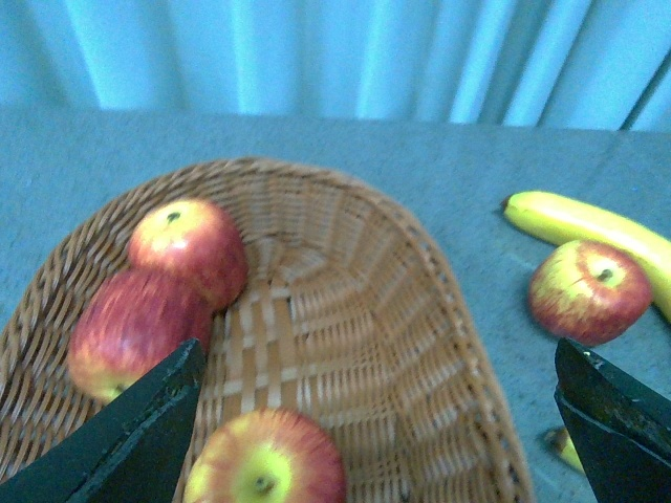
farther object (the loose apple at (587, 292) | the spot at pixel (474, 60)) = spot at pixel (474, 60)
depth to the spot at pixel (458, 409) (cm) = 21
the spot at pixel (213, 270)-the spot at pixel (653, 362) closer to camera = spot at pixel (213, 270)
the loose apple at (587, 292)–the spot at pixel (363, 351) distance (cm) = 15
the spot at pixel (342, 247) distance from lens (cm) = 31
